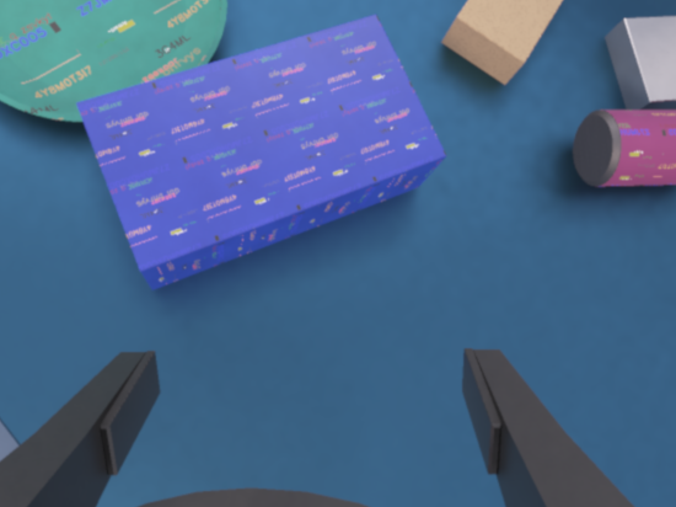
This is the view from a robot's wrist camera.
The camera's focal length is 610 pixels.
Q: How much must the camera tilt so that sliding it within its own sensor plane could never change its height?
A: around 17°
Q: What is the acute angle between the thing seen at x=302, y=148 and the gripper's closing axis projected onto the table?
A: around 24°
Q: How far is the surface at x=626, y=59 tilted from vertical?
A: around 0°
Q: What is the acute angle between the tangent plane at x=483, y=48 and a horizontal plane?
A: around 90°
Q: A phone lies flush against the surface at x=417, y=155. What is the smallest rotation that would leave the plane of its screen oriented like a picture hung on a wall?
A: around 90°
